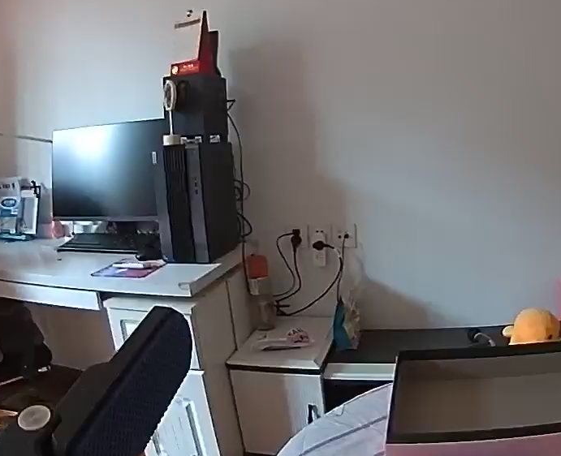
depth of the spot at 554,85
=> 146 cm
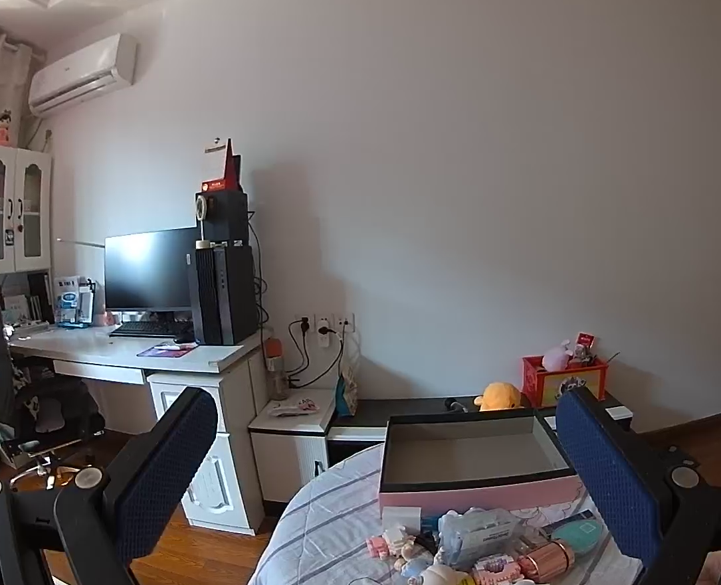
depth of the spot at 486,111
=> 159 cm
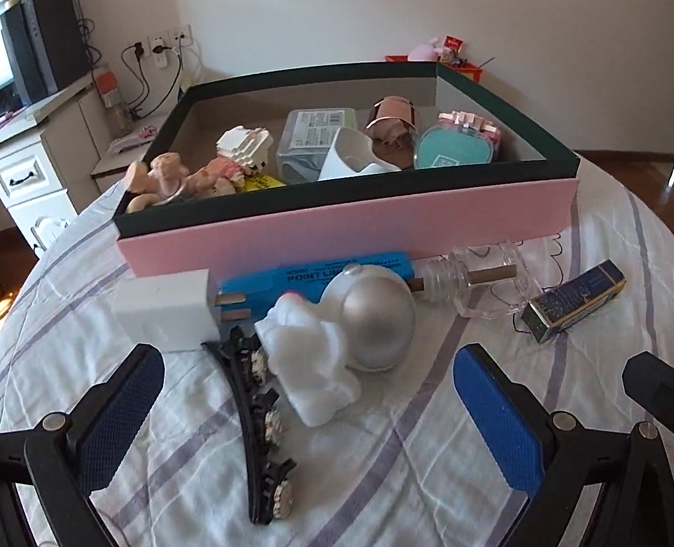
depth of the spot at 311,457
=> 13 cm
